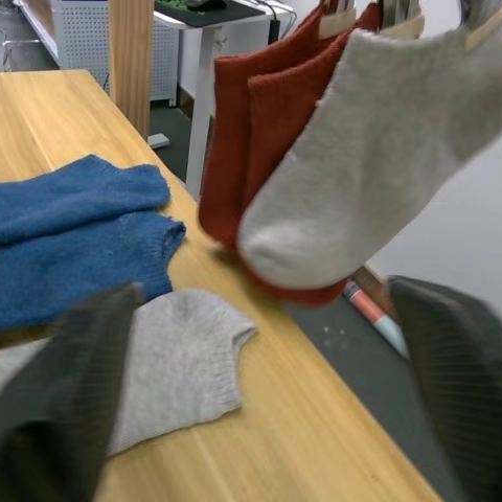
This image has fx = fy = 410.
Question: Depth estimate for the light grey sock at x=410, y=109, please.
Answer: 200mm.

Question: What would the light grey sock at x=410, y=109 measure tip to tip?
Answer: 168mm.

